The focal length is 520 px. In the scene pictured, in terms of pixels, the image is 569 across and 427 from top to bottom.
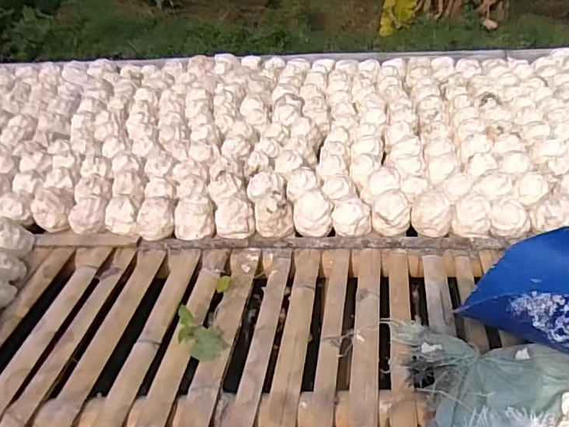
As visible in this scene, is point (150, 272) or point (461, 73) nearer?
point (150, 272)

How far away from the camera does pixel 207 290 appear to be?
102.9 cm

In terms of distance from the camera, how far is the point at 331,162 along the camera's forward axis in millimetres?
1216

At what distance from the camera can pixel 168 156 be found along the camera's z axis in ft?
4.269

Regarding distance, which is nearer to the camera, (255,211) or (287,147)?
(255,211)

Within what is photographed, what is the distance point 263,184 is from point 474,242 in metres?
0.466

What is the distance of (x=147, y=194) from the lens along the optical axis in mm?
1190

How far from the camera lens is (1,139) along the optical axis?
142.3 cm

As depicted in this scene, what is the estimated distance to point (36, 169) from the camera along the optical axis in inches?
50.70

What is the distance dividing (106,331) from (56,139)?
2.233 ft

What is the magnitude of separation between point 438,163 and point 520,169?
0.183m

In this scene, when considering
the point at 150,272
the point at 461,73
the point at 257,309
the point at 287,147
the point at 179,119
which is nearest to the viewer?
the point at 257,309

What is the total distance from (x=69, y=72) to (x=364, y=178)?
116.7 centimetres

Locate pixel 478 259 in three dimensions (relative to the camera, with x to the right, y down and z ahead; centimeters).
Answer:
(39.2, 9.2, 102.8)

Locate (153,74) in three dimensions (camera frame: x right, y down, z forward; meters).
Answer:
(-0.425, -0.453, 1.722)

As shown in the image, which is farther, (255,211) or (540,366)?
(255,211)

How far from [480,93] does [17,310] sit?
4.172ft

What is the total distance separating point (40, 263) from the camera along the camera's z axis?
1.104m

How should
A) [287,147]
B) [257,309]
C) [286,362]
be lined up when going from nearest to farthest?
[286,362] < [257,309] < [287,147]

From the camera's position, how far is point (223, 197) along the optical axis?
3.779ft

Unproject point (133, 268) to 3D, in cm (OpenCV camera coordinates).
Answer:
(-31.4, 11.5, 110.1)

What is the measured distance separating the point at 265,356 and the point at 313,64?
1143 mm

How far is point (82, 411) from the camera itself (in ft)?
2.656
